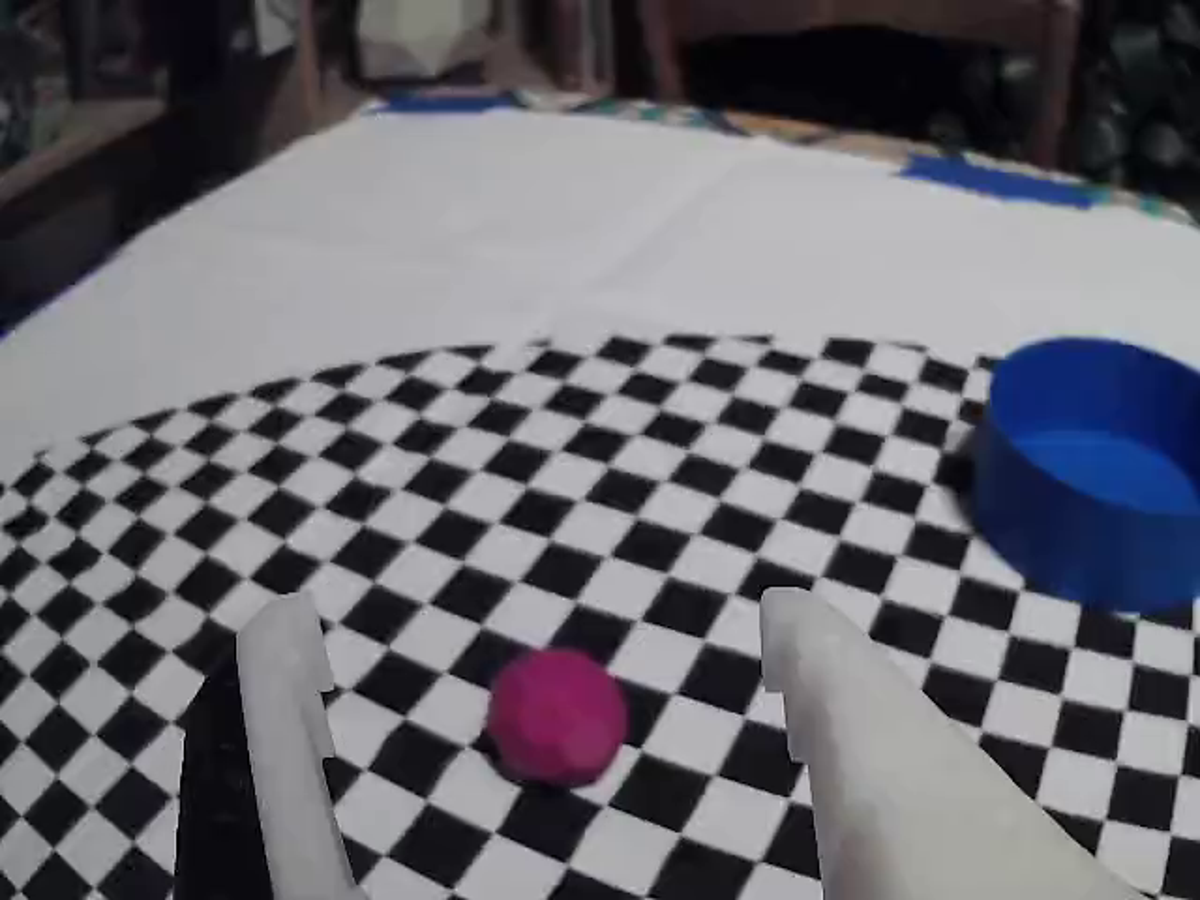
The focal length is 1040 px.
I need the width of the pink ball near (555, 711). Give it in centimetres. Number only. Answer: 3
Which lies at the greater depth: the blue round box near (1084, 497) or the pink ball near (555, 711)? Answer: blue round box
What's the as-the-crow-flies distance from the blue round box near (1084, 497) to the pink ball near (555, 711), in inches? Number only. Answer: 6
